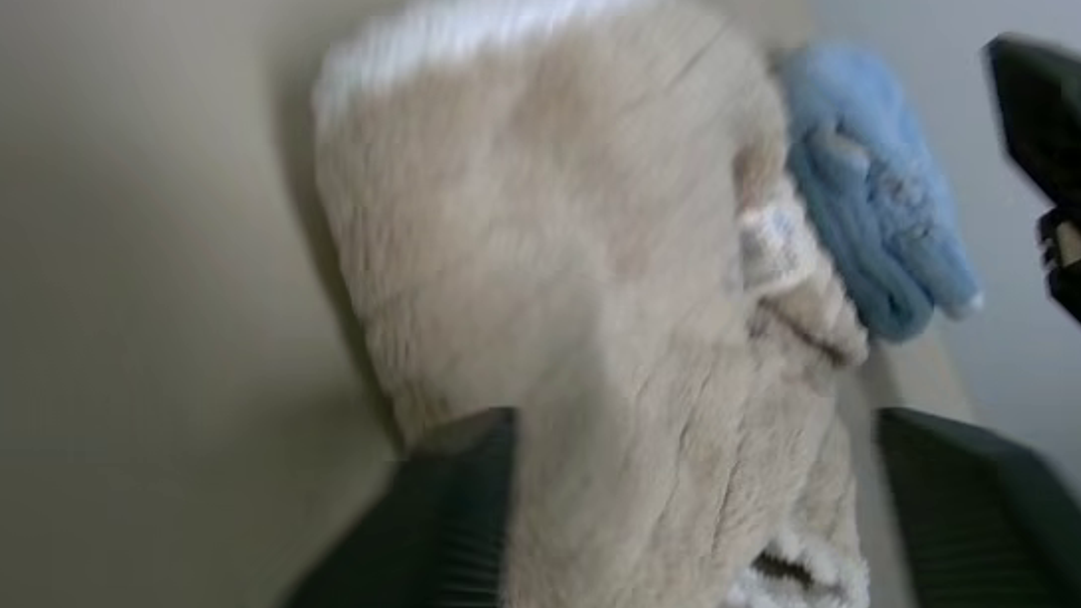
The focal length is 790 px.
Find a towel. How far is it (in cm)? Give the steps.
Position in the image: (875, 187)
Edges: (813, 46), (929, 318)
Apparent span = √((929 - 813)² + (318 - 46)²) = 296 px
Physical span ≈ 14.0 cm
Distance from the camera = focal length · physical span / apparent span = 790 · 14.0 / 296 = 37.4 cm
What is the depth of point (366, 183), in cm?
12.3
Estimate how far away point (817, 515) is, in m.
0.196
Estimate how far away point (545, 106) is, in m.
0.142
